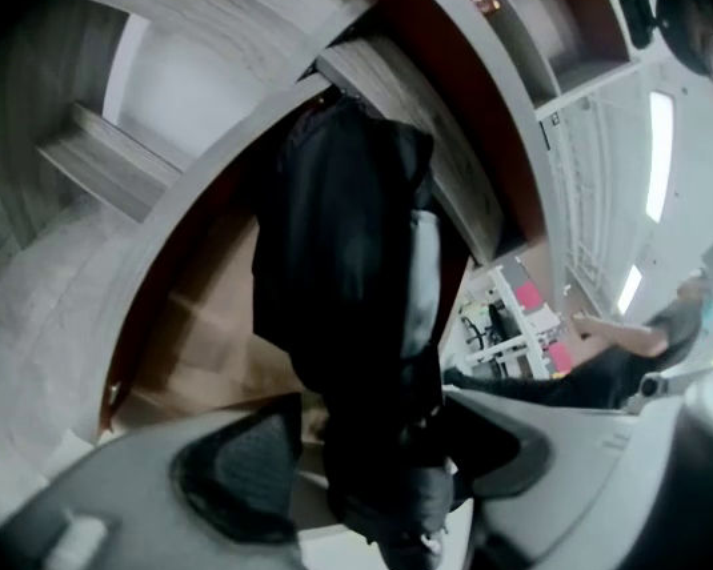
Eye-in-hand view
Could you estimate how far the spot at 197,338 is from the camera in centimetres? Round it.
Relative to the camera, the spot at 197,338 sits at a depth of 10 cm.
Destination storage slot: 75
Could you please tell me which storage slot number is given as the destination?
The destination is storage slot 75.
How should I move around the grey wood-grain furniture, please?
Please move slowly and keep clear of its edges so that you don't scrape or knock the panels.
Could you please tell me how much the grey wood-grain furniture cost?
I'm sorry, but the photo can't show what the furniture cost.
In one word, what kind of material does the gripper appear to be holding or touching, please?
Fabric
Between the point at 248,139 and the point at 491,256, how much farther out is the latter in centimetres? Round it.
In this image, the point at 491,256 is behind the point at 248,139 by roughly 9 cm.
